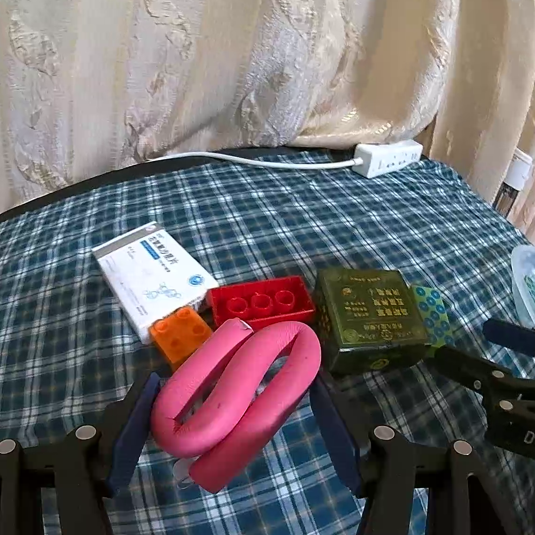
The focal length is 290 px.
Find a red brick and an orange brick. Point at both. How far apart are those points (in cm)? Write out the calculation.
Red brick: at (262, 304), depth ≈ 18.8 cm
Orange brick: at (180, 336), depth ≈ 17.0 cm
Offset in the image plane ≈ 5.3 cm
Depth offset = 18.8 - 17.0 = 1.8 cm
Straight-line distance = sqrt(offset in the image plane^2 + depth offset^2) = sqrt(5.3^2 + 1.8^2) = 5.6 cm
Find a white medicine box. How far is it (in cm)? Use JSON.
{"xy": [153, 277], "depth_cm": 20.1}
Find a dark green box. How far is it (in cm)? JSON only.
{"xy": [371, 325], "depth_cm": 15.7}
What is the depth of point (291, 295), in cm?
18.7
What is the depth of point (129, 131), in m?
0.324
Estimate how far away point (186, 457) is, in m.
0.090
